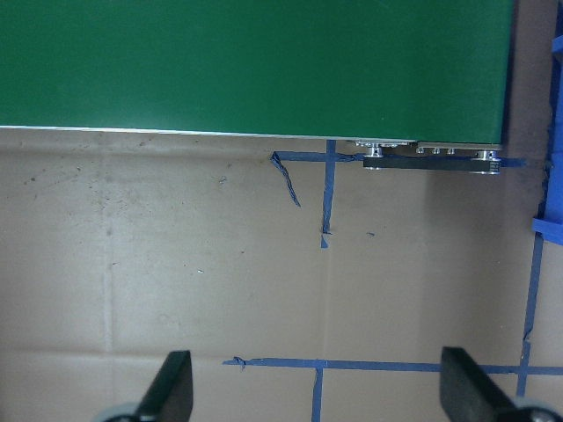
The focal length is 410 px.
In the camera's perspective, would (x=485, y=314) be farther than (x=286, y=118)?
Yes

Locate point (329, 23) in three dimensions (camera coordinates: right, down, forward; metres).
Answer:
(0.041, -0.168, 0.366)

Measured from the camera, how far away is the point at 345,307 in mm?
469

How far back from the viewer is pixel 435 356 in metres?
0.475

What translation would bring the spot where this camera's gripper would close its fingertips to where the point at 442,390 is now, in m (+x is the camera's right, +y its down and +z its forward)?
(0.045, 0.006, -0.015)

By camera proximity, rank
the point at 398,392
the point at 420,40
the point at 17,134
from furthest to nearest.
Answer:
1. the point at 398,392
2. the point at 17,134
3. the point at 420,40

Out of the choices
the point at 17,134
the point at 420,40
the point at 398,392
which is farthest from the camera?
the point at 398,392

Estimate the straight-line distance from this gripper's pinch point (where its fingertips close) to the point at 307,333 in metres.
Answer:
0.325

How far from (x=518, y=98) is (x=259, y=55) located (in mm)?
284

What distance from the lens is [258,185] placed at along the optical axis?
0.453 meters

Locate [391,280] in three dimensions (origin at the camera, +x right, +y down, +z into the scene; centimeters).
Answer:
(12.2, 7.8, 46.4)

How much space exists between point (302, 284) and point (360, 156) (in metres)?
0.158

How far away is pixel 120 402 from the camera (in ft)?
1.598

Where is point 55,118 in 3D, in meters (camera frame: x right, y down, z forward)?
(-0.210, -0.086, 0.378)

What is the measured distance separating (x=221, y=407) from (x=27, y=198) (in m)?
0.328

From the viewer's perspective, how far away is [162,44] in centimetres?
37.0

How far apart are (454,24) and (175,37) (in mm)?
251

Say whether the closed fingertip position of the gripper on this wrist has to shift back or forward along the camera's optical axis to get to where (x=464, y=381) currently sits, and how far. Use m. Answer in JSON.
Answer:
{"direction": "back", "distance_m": 0.035}

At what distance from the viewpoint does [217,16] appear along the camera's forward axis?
0.367 m

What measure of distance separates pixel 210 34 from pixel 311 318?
31.7cm

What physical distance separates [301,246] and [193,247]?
12.1 centimetres

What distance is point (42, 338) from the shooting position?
0.478 m

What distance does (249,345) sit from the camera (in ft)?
1.562

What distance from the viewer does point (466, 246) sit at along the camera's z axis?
459mm

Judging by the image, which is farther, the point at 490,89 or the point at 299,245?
the point at 299,245

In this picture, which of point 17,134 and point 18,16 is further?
point 17,134

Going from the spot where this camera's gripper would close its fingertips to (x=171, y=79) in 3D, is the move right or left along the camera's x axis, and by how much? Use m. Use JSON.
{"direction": "left", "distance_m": 0.114}
